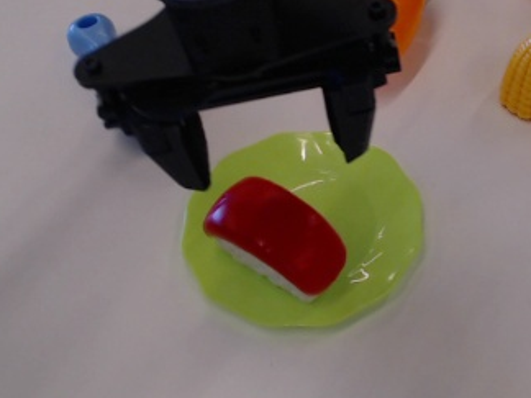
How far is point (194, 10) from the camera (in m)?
0.27
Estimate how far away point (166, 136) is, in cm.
32.7
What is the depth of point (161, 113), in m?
0.32
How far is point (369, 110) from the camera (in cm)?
33.3
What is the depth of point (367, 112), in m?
0.33
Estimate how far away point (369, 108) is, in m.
0.33
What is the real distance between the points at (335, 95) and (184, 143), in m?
0.06
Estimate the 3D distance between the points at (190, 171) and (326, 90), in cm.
6.1
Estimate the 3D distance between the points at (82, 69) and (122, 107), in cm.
2.0
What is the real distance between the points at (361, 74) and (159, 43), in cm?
6.5
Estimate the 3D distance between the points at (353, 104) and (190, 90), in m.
0.05
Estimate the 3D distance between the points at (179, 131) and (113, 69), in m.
0.03
